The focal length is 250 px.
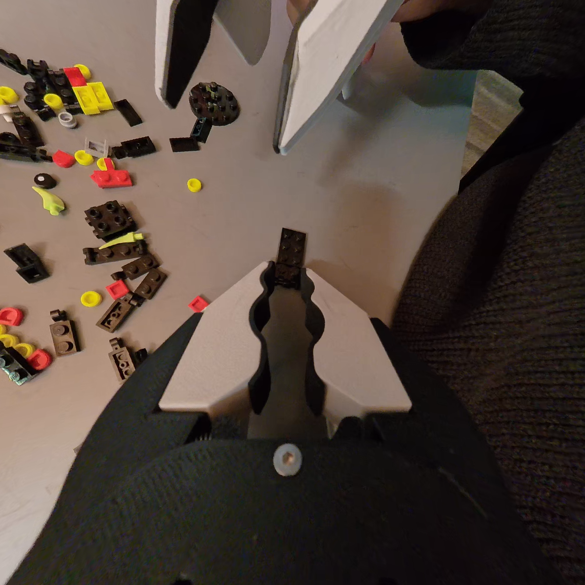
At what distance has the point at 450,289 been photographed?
158 millimetres

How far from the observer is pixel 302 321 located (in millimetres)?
152

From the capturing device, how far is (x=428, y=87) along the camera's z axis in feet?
0.779

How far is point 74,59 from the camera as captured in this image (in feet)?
0.493

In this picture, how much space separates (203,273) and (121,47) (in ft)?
0.531

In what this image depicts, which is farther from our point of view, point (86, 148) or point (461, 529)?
point (86, 148)

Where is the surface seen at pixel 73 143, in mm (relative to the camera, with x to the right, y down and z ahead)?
(-124, -84, 139)

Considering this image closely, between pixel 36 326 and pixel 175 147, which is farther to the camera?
pixel 175 147

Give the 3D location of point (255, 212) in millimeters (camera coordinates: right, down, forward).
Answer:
(-24, -52, 160)

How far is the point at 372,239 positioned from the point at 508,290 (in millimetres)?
84

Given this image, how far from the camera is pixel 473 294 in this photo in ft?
0.475

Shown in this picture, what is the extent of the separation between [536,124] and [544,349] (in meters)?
0.255

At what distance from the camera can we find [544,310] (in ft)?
0.403

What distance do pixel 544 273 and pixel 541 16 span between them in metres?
0.176

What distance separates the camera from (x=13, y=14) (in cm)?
14.6

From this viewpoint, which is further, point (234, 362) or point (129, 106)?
point (129, 106)

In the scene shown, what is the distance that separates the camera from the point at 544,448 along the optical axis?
0.103 meters

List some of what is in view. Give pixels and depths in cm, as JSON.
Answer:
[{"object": "round black plate", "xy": [213, 103], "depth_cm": 16.7}, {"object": "bare grey table", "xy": [348, 205], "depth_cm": 18.1}]
